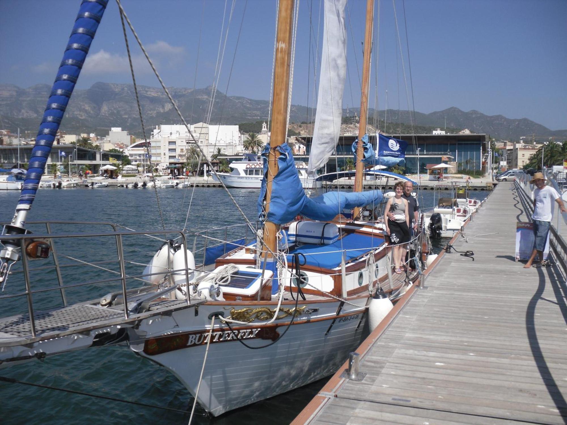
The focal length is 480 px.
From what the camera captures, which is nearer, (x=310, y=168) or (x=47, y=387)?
(x=47, y=387)

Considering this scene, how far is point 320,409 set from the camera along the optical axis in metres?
5.14

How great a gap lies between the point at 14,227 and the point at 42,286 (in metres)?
11.3

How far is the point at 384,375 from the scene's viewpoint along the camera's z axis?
589 cm

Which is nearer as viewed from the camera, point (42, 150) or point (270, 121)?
point (42, 150)

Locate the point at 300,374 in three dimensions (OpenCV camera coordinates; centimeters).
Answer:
(30, 292, 862)

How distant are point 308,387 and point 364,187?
151ft

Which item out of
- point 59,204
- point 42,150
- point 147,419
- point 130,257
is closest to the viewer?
point 42,150

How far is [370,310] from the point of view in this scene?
918 centimetres

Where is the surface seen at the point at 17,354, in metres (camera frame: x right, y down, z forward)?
(-2.43, 1.30, 4.39)

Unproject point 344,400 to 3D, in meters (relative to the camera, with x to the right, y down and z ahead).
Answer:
(0.67, 2.09, 5.32)

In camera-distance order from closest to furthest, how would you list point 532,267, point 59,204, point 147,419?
point 147,419, point 532,267, point 59,204

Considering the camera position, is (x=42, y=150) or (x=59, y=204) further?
(x=59, y=204)

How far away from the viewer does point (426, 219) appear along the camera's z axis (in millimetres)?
26953

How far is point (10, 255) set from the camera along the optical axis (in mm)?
4727

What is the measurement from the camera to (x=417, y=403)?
5.21 meters

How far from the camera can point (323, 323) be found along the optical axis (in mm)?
8406

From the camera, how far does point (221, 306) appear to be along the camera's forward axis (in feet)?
21.9

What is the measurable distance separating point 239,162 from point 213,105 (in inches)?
2557

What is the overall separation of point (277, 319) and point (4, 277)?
154 inches

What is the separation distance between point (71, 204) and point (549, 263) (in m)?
44.4

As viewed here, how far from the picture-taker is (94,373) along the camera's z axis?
399 inches

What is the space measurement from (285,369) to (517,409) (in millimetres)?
4019
